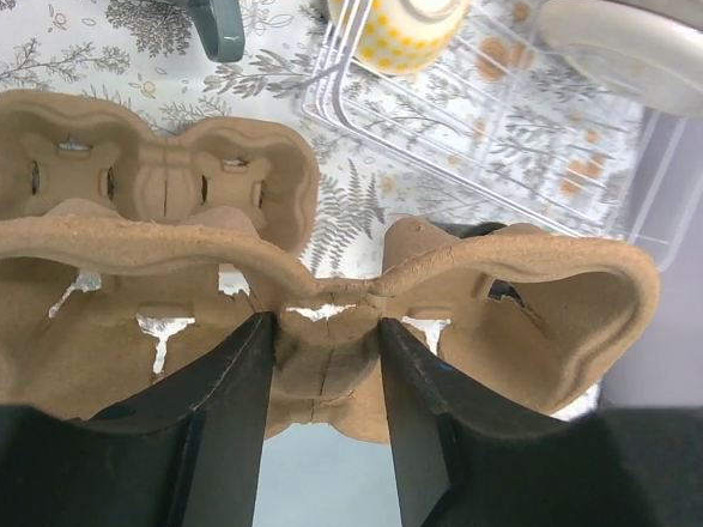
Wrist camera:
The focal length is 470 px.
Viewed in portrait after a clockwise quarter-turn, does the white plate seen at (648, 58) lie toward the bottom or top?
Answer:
bottom
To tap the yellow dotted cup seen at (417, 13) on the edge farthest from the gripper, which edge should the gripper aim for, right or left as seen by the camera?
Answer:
right
